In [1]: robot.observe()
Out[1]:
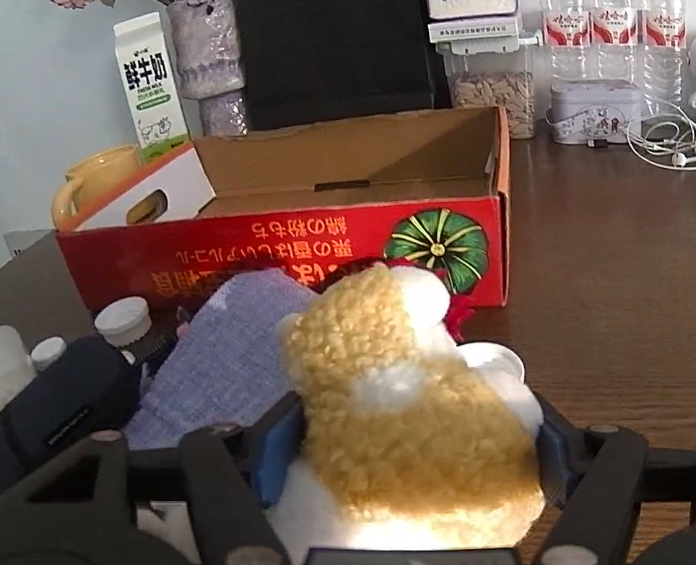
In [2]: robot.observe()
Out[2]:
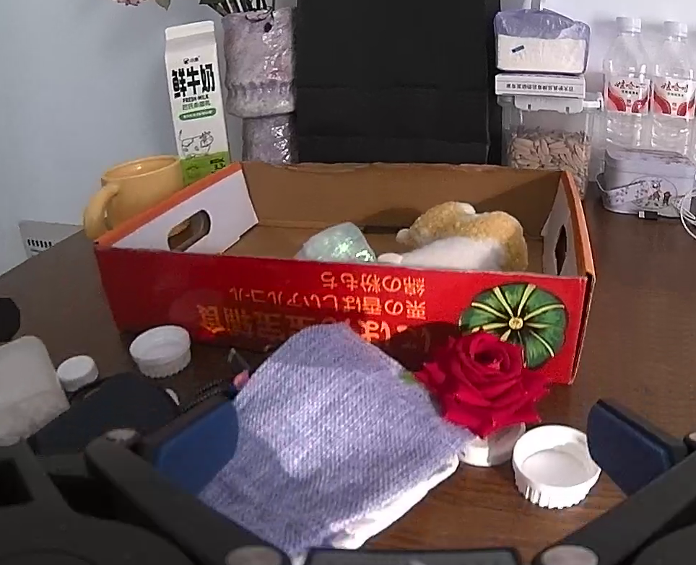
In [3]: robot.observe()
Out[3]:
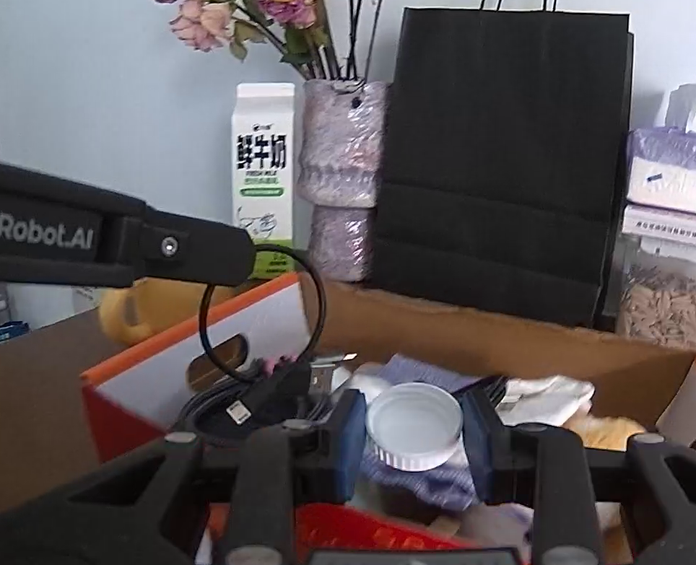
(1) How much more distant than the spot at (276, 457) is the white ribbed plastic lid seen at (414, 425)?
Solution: 2 inches
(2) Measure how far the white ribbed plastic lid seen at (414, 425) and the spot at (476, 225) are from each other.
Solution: 17 inches
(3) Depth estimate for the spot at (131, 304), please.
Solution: 17 inches
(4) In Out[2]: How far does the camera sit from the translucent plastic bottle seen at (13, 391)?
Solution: 10 inches
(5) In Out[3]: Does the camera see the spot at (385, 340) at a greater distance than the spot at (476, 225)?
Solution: no
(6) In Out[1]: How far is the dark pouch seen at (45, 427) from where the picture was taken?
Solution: 9 inches
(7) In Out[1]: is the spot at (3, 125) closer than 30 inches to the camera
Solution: no
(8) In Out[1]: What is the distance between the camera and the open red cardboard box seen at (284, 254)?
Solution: 13 inches
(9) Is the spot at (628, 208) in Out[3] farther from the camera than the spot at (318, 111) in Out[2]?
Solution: no
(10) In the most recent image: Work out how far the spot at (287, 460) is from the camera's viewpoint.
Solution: 3 inches
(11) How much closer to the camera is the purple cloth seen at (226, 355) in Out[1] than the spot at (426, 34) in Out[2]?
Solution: 13 inches
